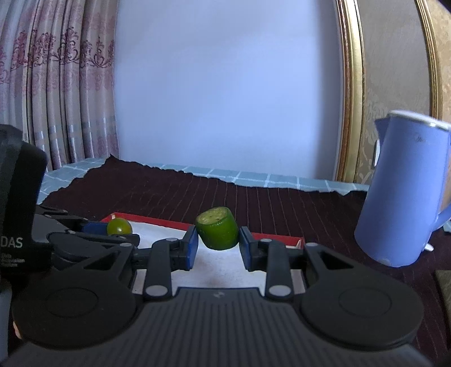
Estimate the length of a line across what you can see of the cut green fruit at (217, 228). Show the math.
Physical size ≈ 3.2 cm
Edge pixels: (208, 209), (228, 249)
Size in pixels = √((228 − 208)² + (249 − 209)²) = 45 px
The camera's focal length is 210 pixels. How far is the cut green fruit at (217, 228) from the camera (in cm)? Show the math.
Depth = focal length × physical size ÷ size in pixels = 210 × 3.2 ÷ 45 = 14.9 cm
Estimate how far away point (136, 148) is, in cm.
115.9
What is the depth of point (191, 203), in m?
0.457
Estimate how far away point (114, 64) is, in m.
1.048
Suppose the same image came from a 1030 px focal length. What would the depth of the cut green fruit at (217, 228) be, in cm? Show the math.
Depth = focal length × physical size ÷ size in pixels = 1030 × 3.2 ÷ 45 = 73.2 cm
